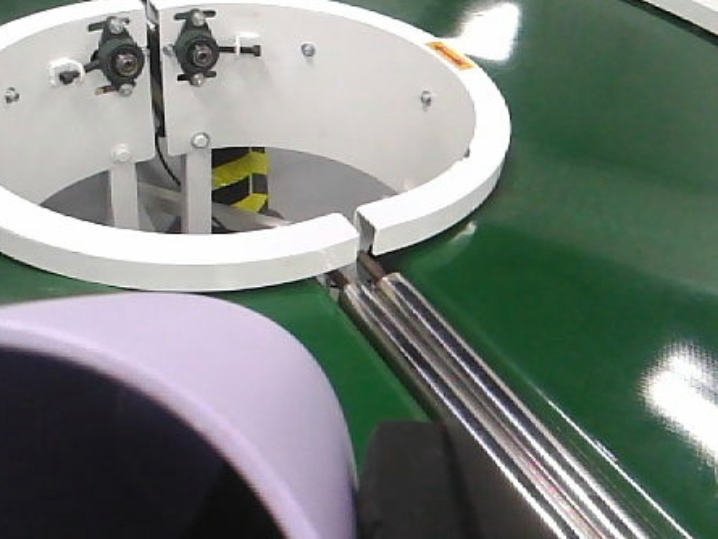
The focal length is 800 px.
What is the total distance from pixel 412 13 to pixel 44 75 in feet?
1.822

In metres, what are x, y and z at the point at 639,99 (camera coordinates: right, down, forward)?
(0.376, -0.229, 1.086)

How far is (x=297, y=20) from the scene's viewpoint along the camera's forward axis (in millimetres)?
1122

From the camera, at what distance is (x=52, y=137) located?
1.034 meters

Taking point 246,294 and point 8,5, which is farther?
point 8,5

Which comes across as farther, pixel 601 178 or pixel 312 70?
pixel 312 70

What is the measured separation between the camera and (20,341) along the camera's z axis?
0.282ft

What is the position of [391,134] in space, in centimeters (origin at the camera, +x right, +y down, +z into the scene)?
(4.6, -19.2, 114.2)

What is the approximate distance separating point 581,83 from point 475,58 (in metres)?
0.150

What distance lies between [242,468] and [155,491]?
0.303 feet

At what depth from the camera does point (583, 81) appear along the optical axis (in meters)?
1.113

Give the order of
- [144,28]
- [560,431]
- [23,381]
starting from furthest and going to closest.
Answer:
[144,28]
[560,431]
[23,381]

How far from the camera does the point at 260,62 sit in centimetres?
115.3

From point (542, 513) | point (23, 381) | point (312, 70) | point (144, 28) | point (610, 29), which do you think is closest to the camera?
point (23, 381)

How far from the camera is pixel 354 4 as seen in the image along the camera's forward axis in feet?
4.102

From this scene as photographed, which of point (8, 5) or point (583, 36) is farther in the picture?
point (583, 36)

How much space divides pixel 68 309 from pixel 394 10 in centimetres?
121.7

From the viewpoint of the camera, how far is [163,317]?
117 mm

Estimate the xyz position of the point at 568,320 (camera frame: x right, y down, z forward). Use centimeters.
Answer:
(18.7, 4.5, 71.9)

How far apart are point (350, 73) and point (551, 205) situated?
0.411 m

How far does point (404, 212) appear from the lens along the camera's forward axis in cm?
75.0

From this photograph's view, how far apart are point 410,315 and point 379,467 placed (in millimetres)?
603

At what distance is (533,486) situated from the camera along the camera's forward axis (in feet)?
1.888
